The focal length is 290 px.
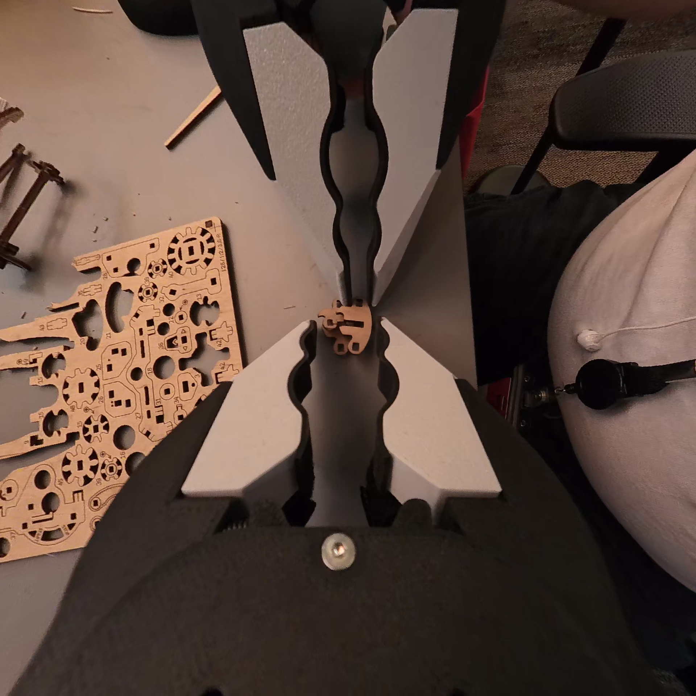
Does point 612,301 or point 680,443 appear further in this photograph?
point 612,301

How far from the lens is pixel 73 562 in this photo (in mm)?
154

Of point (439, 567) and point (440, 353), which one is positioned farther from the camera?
point (440, 353)

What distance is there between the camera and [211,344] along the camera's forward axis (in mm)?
160

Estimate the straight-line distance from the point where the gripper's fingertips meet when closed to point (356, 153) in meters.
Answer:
0.102

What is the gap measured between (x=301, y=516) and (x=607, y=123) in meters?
0.405

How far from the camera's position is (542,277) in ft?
0.884

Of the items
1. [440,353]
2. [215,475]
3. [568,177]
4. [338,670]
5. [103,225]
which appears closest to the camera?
[338,670]

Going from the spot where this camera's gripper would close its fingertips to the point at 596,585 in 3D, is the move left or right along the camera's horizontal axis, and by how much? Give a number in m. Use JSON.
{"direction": "right", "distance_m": 0.042}

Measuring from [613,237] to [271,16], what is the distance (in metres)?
0.237

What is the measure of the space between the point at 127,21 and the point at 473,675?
0.368 metres

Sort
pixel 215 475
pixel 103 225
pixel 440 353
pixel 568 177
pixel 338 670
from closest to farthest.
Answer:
pixel 338 670 < pixel 215 475 < pixel 440 353 < pixel 103 225 < pixel 568 177

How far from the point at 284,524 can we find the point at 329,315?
106 mm

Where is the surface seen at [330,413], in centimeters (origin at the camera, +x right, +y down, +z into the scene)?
(-0.9, 3.4, 15.2)

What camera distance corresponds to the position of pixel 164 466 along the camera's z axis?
2.70 inches

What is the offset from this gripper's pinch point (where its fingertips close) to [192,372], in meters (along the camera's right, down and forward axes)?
(-0.084, 0.028, 0.007)

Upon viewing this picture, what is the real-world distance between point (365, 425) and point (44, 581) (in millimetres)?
190

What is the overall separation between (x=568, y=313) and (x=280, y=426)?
0.238m

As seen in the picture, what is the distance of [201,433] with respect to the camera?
7.7 cm

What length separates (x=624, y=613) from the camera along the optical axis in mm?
222

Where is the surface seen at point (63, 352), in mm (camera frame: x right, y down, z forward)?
(-165, 2, 170)

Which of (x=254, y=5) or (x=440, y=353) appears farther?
(x=440, y=353)

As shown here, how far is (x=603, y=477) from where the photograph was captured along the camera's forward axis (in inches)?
7.85

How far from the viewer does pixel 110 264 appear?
176mm

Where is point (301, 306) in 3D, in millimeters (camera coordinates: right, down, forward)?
(-26, -23, 162)

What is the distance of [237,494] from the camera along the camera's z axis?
63 mm

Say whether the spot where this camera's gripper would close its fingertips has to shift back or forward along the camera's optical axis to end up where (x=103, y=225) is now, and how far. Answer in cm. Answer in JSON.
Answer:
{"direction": "forward", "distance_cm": 3.2}
